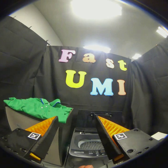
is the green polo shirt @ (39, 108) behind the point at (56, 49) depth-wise no
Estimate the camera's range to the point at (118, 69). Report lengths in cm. approx. 128.0 cm
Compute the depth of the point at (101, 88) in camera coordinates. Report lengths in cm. approx. 114.8 cm
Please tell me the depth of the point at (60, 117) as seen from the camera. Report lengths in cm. approx. 26.2 cm
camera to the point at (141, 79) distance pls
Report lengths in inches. approx. 39.5 in
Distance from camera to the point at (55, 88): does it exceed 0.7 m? yes
